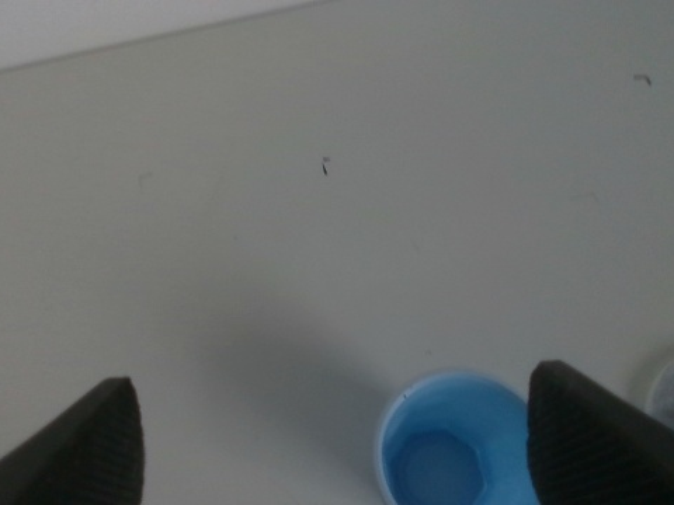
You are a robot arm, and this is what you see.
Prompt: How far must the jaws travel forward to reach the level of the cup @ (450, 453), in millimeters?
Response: 151 mm.

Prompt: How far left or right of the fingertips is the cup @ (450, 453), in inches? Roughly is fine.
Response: 2 in to the right.

